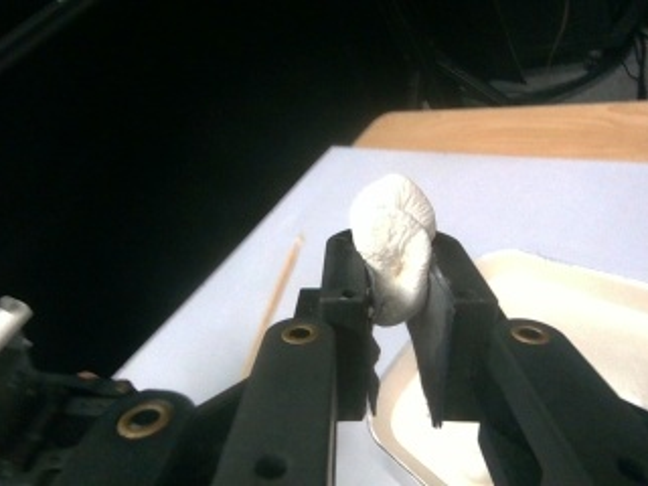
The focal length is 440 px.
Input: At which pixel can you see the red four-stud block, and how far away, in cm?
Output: no red four-stud block visible
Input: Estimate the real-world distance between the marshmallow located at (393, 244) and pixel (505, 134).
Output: 40.9 cm
